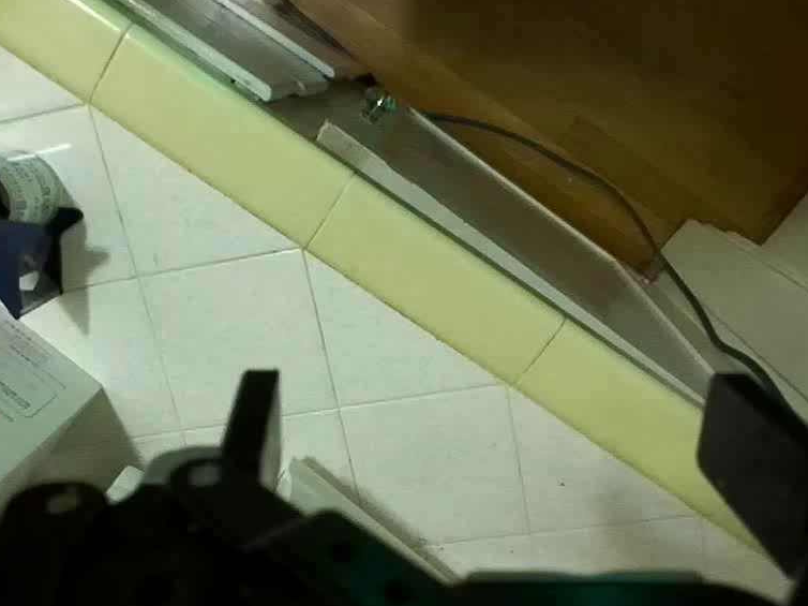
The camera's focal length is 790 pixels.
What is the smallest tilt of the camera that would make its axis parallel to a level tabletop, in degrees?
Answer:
72 deg
